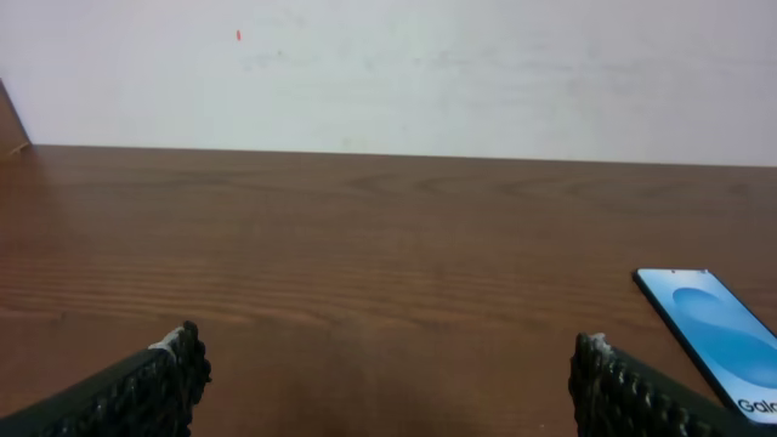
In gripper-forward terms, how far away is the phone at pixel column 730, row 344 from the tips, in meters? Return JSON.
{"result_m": 0.159}

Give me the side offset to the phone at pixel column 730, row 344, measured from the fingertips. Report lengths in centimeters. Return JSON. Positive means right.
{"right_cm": 26.3}

